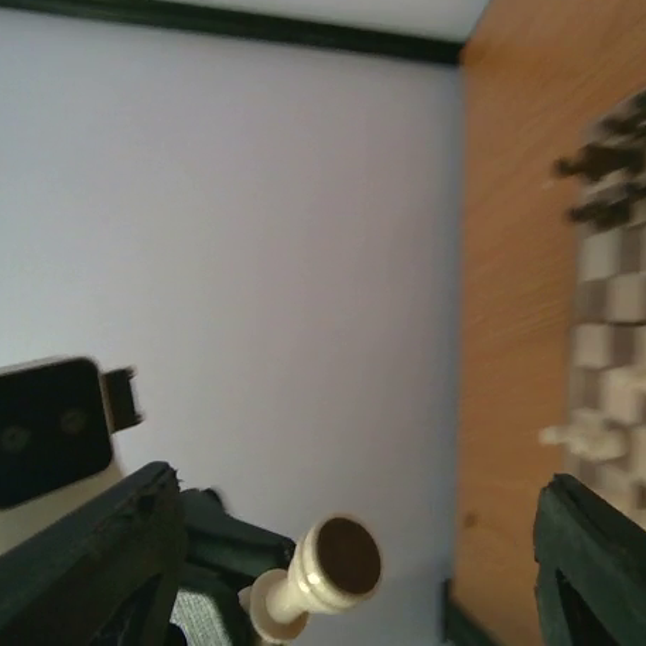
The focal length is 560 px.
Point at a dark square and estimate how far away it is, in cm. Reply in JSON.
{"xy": [38, 430], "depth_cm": 17.3}
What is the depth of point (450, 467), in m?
0.715
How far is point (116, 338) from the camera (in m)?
0.683
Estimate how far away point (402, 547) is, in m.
0.693
